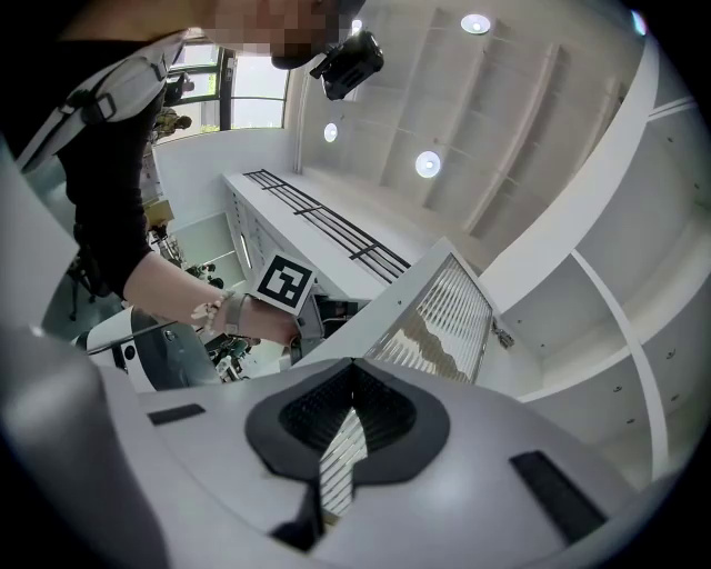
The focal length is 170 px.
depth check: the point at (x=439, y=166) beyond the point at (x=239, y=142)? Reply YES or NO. NO
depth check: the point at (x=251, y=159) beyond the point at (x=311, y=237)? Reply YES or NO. YES
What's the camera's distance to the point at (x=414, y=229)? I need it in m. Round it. 3.7
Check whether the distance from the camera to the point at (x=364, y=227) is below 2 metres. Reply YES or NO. NO
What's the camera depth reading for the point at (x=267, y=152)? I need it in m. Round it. 4.0
